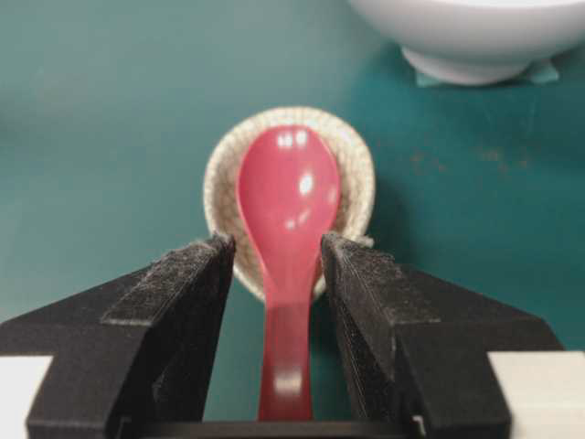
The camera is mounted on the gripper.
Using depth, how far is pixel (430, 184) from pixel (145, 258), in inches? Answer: 4.7 in
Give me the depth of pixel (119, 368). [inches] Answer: 3.1 in
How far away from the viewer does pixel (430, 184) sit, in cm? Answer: 24.6 cm
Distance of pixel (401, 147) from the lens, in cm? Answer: 26.0 cm
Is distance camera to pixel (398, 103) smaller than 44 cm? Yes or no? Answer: yes
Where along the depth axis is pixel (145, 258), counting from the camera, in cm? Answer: 23.3 cm
